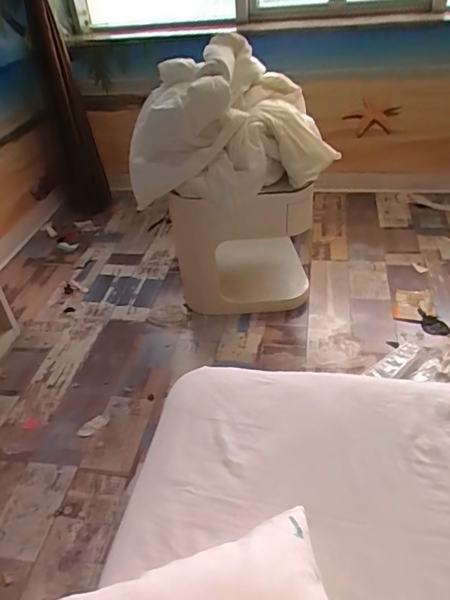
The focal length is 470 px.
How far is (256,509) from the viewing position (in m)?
0.77

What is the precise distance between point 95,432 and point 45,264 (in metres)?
1.10

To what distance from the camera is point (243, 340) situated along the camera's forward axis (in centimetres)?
180.7

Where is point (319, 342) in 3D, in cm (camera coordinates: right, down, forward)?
(36.0, 16.1, 177.5)

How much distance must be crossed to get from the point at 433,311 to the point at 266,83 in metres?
1.07

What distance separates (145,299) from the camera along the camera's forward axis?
211.8cm

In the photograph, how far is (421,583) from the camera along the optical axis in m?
0.69

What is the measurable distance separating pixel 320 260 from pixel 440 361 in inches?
29.43

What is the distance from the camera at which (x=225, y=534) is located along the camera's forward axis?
743 mm

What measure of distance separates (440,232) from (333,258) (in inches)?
20.02

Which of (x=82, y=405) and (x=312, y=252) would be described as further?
(x=312, y=252)

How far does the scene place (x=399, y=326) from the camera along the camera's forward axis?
70.37 inches

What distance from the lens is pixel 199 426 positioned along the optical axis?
3.039ft

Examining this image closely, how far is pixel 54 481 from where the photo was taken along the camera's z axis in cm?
142.0

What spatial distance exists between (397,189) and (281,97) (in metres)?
1.19

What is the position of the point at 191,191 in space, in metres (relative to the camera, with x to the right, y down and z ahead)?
(-0.115, -0.372, 1.594)

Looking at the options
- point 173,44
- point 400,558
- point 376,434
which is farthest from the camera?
point 173,44

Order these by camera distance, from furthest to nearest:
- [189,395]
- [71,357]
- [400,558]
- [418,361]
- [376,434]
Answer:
[71,357]
[418,361]
[189,395]
[376,434]
[400,558]

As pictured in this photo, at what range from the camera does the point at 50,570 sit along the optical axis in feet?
4.00

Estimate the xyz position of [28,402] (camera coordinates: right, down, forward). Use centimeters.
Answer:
(-71.0, 37.2, 168.3)

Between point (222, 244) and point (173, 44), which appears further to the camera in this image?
point (173, 44)

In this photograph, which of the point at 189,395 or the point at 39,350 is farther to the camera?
the point at 39,350

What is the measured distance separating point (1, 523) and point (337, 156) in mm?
1505
